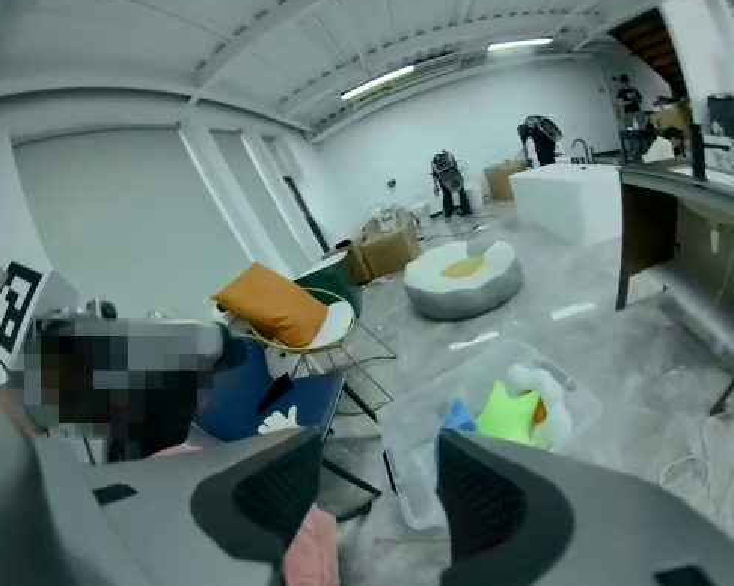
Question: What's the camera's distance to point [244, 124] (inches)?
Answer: 95.7 in

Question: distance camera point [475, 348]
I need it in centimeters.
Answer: 116.8 cm

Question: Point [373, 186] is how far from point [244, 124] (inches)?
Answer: 104.9 in

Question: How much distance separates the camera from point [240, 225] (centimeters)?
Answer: 199.9 cm

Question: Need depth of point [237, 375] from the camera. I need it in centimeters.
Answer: 80.9 cm

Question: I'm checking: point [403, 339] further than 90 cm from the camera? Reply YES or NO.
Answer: YES

